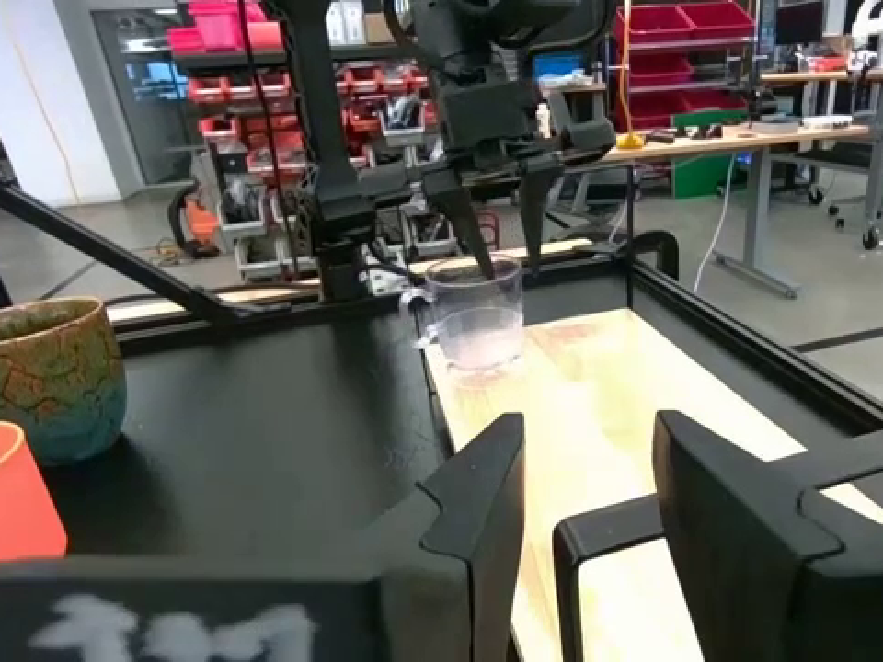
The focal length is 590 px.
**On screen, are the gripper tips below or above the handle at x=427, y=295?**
below

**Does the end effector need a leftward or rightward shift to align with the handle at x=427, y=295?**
left

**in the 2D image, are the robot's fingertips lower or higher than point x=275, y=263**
lower

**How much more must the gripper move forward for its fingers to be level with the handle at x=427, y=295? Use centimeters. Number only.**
32.6

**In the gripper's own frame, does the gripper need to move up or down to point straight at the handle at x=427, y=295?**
down

